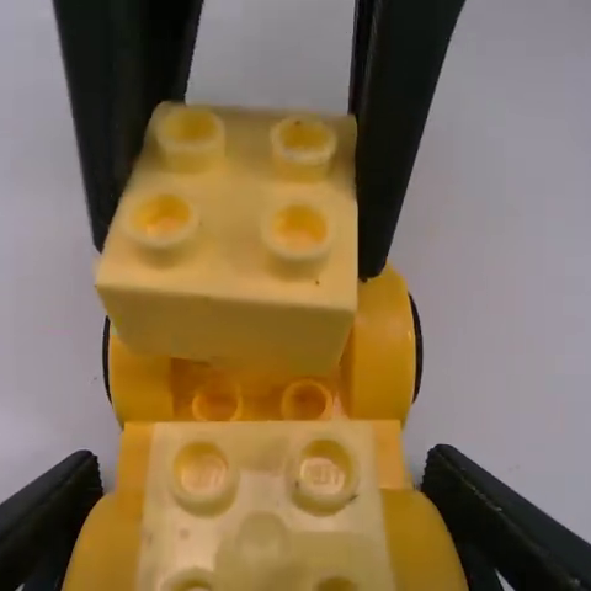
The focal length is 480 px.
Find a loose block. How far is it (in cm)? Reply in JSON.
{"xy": [230, 270], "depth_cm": 6.1}
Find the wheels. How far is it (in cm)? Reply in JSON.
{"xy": [387, 350], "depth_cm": 7.9}
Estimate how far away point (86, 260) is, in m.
0.136
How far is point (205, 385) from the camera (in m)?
0.082
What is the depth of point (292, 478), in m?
0.062
